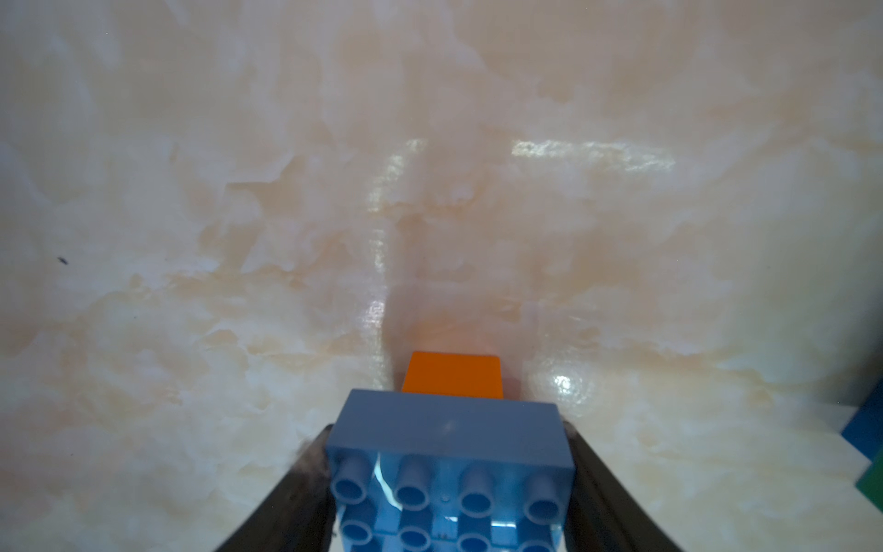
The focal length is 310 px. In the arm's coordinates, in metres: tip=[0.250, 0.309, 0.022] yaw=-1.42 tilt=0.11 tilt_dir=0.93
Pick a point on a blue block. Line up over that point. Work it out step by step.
Blue block: at (452, 472)
Going straight down, the gripper lands at: (441, 448)
Error right in the image: about 0.003 m
Error up in the image: about 0.015 m (measured parallel to the ground, though from here the point appears below the landing spot)
Image right, in the arm's axes = (cos(yaw), sin(yaw)) = (cos(-1.42), sin(-1.42)) = (0.150, -0.989)
Image up, in the arm's axes = (-sin(yaw), cos(yaw)) = (0.989, 0.150)
Move = error right * image right + error up * image up = 0.003 * (0.150, -0.989) + 0.015 * (0.989, 0.150) = (0.015, -0.001) m
Target = tip + move = (0.250, 0.309) + (0.015, -0.001) = (0.265, 0.308) m
Distance to move = sqrt(0.015^2 + (-0.001)^2) = 0.015 m
Lined up to begin with (within 0.02 m)? 0.015 < 0.02, so yes
